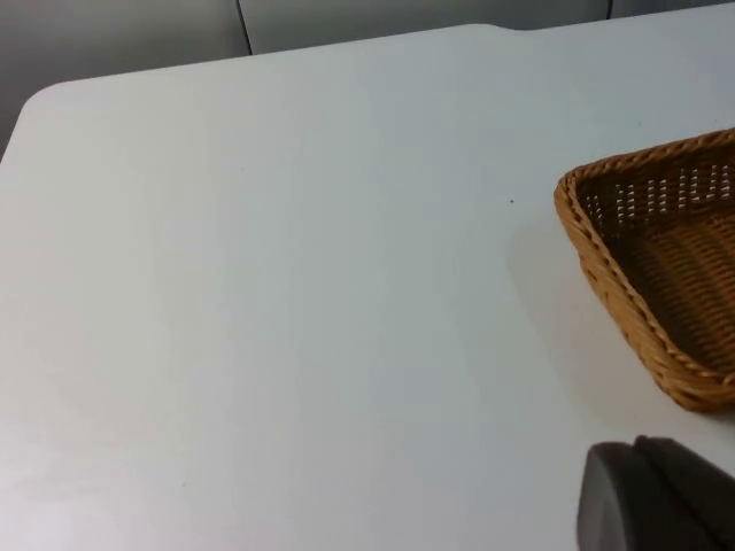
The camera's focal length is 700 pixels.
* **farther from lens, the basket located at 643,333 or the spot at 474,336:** spot at 474,336
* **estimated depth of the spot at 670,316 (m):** 0.464
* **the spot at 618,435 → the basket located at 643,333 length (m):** 0.065
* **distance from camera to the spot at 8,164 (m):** 0.675
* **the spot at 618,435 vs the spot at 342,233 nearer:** spot at 618,435
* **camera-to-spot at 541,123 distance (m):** 0.628
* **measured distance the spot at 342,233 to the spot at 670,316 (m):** 0.246
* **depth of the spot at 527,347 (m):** 0.467
